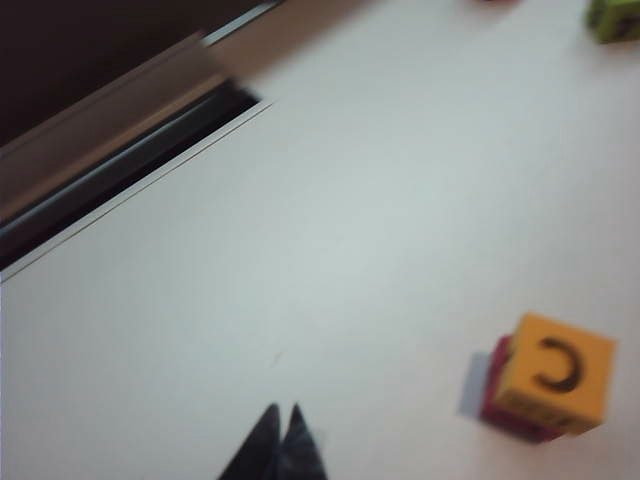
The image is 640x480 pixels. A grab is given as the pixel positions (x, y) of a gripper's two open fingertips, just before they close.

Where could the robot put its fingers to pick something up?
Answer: [[486, 354], [610, 398]]

